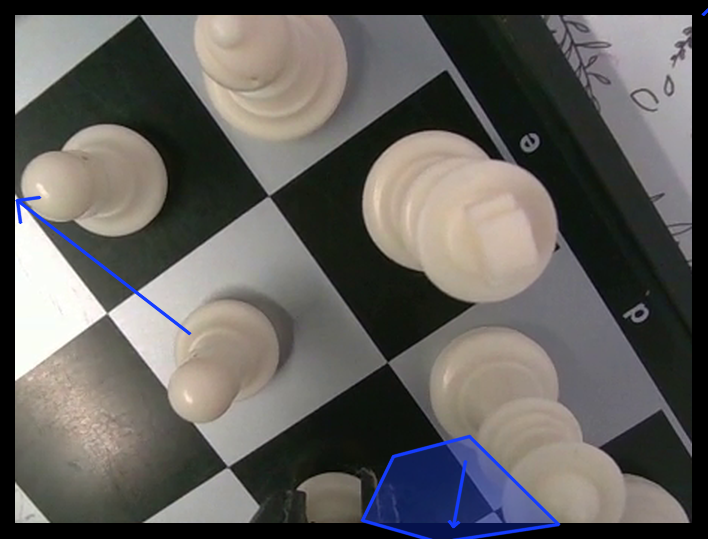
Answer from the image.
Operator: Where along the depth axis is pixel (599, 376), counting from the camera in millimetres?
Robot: 102 millimeters.
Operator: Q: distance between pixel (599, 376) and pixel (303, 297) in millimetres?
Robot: 48 millimeters.
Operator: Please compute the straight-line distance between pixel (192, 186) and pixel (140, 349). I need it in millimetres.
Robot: 27 millimeters.
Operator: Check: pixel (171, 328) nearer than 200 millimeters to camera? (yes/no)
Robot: Yes.
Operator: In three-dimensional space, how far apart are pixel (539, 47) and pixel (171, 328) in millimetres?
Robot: 69 millimeters.
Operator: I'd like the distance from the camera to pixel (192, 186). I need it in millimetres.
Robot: 96 millimeters.
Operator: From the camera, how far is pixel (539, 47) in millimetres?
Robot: 94 millimeters.
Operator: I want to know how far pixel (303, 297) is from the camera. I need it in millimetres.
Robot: 99 millimeters.
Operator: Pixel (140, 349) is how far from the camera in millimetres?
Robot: 100 millimeters.
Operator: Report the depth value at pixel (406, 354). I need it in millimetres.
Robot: 101 millimeters.
